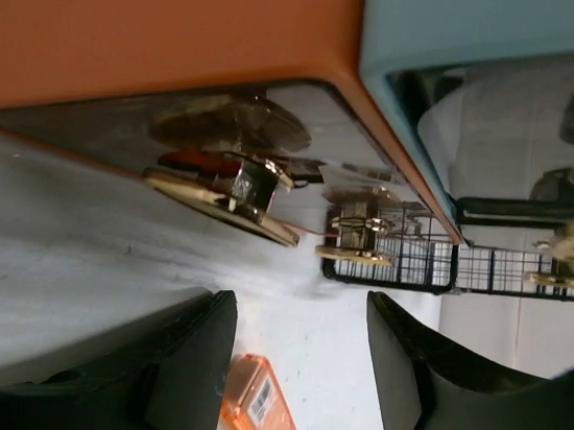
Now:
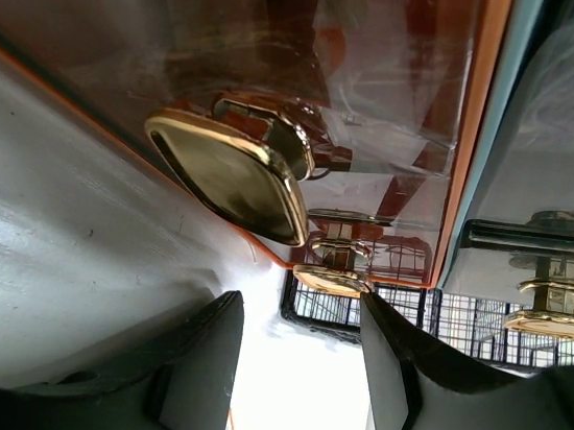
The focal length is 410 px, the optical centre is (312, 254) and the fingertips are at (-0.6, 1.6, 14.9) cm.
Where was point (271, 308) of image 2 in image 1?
[312, 271]
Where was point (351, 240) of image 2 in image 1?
[366, 218]
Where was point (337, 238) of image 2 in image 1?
[353, 217]
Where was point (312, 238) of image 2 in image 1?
[332, 218]
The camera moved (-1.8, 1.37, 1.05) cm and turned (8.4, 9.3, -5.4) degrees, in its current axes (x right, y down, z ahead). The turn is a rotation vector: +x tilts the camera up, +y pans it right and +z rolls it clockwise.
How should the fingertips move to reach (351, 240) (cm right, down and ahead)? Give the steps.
In image 1: (366, 218)
Lens distortion: small
Corrected for the turn = (366, 218) rotated by (-8.4, -9.3, 5.4) degrees = (299, 280)
Disparity in x = 299 − 351 = -52 px
Pixels from centre = 299 − 312 = -13 px
Depth = (focal length × move right − pixels from centre × move ahead) / disparity = (410 × (-1.8) − (-13) × 1.05) / (-52) = (-738 − (-13.65)) / (-52) = -724.35 / (-52) = 13.9 cm
Right of the camera = (x − centre x) × depth / focal length = (351 − 312) × 13.9 / 410 = 1.3 cm
Down from the camera = (y − centre y) × depth / focal length = (240 − 254) × 13.9 / 410 = -0.5 cm
From the fingertips = (right, down, depth) − fingertips = (1.3, -0.5, 13.9) − (-0.6, 1.6, 14.9) = (1.9, -2.1, -1.0) cm
Between the fingers? no
